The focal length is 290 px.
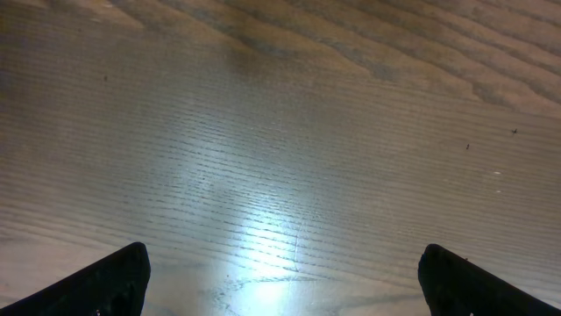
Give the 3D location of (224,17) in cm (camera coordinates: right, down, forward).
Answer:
(-3.9, -9.7, 19.4)

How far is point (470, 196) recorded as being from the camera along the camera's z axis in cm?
24.9

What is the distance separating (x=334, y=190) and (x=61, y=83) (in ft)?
0.723

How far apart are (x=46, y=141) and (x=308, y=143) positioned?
20.0cm

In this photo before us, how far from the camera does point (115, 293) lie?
0.265ft

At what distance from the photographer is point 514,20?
206 mm

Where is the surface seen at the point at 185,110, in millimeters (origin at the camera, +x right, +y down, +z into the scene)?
(-72, -36, 212)

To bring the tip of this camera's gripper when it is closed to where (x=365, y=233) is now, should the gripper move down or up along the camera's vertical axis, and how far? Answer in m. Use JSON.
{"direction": "down", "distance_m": 0.034}

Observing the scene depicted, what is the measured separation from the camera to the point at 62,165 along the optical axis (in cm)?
21.9

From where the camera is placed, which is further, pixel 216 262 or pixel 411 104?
pixel 216 262

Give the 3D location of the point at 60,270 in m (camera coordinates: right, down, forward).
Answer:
(-0.196, 0.099, 0.248)

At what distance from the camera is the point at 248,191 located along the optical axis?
23.5 centimetres

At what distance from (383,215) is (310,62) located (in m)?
0.144

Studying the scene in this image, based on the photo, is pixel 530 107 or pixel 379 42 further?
pixel 530 107

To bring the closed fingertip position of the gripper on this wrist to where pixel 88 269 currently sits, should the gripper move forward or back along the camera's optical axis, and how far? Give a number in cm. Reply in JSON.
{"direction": "back", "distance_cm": 2.2}

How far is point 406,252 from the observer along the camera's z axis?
26.3 cm

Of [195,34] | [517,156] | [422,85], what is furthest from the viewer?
[517,156]

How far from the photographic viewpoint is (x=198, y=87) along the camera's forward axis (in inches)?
8.17

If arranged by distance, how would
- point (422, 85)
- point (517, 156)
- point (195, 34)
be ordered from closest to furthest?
1. point (195, 34)
2. point (422, 85)
3. point (517, 156)

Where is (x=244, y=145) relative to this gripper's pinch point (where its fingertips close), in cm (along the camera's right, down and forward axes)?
(-2.8, -4.4, 12.8)

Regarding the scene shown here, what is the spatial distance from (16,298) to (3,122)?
0.536ft

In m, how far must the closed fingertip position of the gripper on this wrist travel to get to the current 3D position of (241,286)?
0.193

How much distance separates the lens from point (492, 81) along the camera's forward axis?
21.9 centimetres

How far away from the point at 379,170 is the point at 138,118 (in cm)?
19.4

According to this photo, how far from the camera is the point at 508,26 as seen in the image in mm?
207

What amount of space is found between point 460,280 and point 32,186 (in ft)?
0.939
